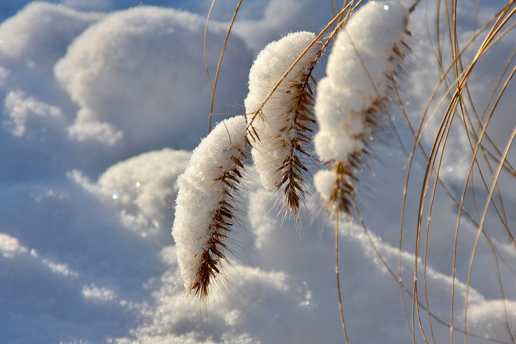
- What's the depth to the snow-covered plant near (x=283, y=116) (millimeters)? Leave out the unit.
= 189
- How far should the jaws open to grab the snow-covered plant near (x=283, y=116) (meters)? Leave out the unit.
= 0.033
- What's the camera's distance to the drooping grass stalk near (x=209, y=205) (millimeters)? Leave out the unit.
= 188
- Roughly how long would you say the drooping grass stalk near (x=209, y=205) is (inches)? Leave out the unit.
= 3.7
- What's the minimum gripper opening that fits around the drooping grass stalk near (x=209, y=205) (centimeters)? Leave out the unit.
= 3.1
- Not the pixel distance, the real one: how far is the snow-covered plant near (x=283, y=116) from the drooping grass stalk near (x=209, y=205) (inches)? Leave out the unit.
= 2.3
